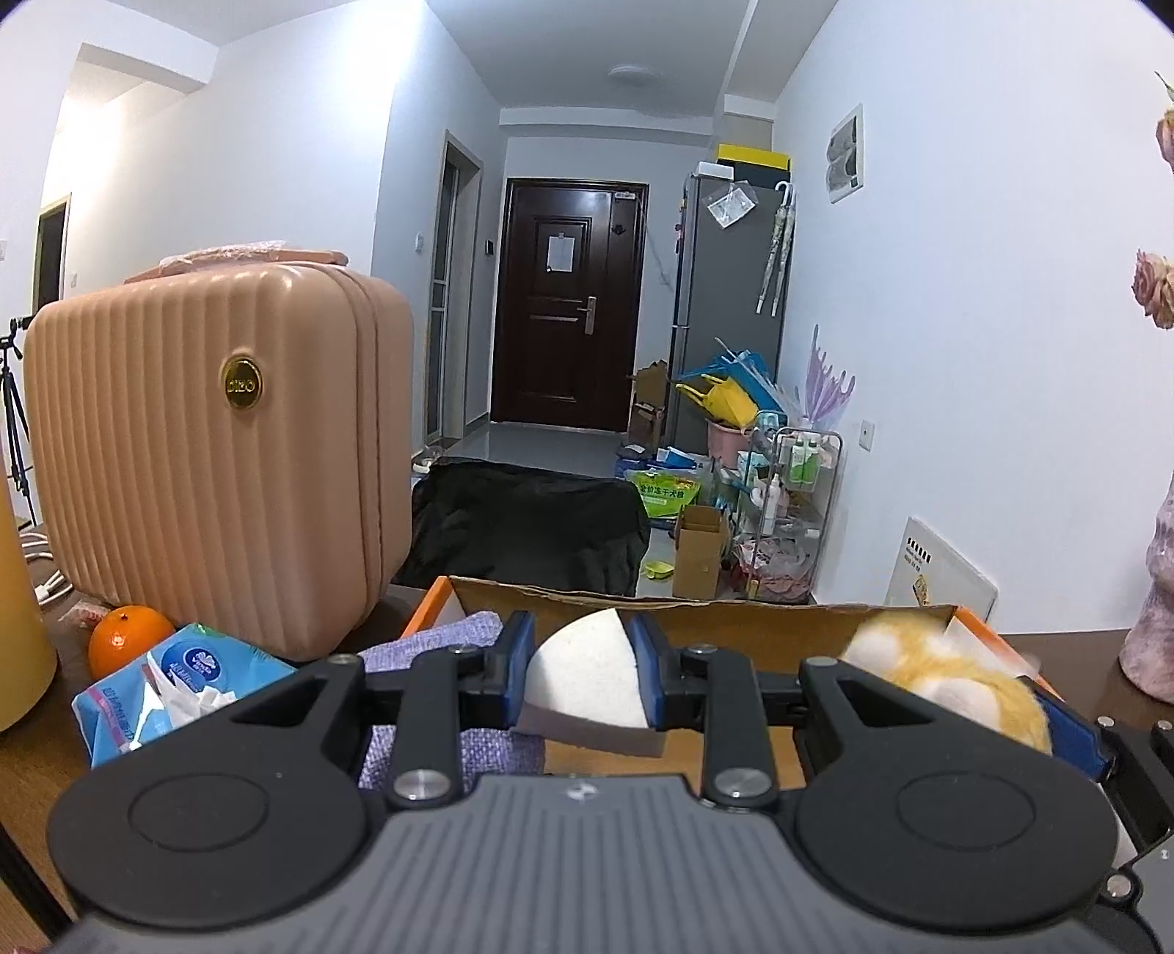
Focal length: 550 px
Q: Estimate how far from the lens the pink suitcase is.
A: 9.6 inches
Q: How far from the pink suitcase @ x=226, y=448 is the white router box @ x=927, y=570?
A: 52.2 inches
